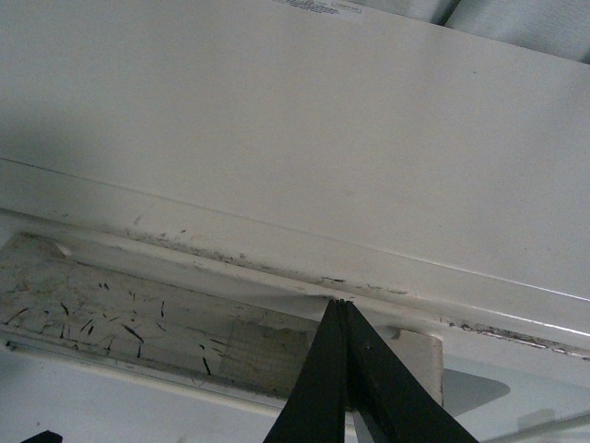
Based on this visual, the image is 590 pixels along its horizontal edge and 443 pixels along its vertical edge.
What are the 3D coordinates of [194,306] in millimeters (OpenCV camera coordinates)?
(-28, 22, 101)

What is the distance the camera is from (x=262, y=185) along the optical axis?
10.8cm

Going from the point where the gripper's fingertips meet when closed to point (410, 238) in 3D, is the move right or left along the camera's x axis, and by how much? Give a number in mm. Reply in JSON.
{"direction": "right", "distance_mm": 25}

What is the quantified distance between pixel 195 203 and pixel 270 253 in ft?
0.083

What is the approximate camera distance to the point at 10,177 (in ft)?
0.323

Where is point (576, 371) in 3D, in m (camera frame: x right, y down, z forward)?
(0.082, 0.042, 0.106)

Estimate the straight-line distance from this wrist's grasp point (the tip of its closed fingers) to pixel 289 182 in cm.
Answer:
3.8

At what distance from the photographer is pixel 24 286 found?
0.096 m

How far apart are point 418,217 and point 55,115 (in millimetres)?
117

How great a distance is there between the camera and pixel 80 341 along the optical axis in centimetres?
9.1

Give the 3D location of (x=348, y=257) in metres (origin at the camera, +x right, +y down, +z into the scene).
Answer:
(0.014, 0.009, 0.098)

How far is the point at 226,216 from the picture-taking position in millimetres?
100

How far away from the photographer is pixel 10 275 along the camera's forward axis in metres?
0.097

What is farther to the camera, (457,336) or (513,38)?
(513,38)

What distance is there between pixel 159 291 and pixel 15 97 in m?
0.081

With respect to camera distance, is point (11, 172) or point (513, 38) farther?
point (513, 38)

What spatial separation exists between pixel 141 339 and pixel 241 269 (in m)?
0.031

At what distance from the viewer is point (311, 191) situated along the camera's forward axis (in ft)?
0.360

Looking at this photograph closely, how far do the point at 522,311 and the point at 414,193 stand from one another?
44 mm

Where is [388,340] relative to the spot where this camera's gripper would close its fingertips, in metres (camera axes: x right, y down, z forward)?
(0.018, 0.009, 0.001)

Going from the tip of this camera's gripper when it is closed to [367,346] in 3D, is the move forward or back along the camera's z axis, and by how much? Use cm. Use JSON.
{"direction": "back", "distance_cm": 2.1}

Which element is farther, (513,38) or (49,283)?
(513,38)

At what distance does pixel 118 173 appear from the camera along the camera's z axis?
0.340 ft

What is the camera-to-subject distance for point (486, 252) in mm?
106

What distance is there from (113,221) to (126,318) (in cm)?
2.6
